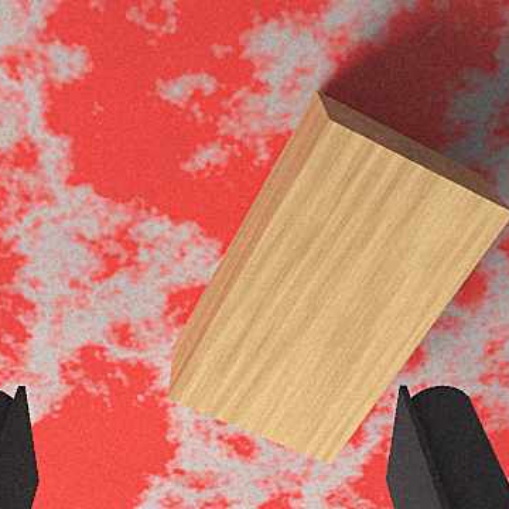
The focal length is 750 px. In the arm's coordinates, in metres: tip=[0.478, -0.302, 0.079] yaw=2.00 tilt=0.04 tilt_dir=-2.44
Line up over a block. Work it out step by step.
Block: at (331, 280)
Spot straight below the gripper: (217, 224)
Gap right in the image ≈ 0.030 m
Gap up in the image ≈ -0.004 m
Image right, in the arm's axes = (cos(yaw), sin(yaw)) = (cos(2.00), sin(2.00)) = (-0.416, 0.909)
Image up, in the arm's axes = (-sin(yaw), cos(yaw)) = (-0.909, -0.416)
Move = gap right * image right + gap up * image up = 0.030 * (-0.416, 0.909) + (-0.004) * (-0.909, -0.416) = (-0.009, 0.029) m
New position = tip + move = (0.478, -0.302) + (-0.009, 0.029) = (0.469, -0.273) m
Distance to move = sqrt((-0.009)^2 + 0.029^2) = 0.030 m
Already lined up (within 0.02 m)? 0.030 >= 0.02, so no
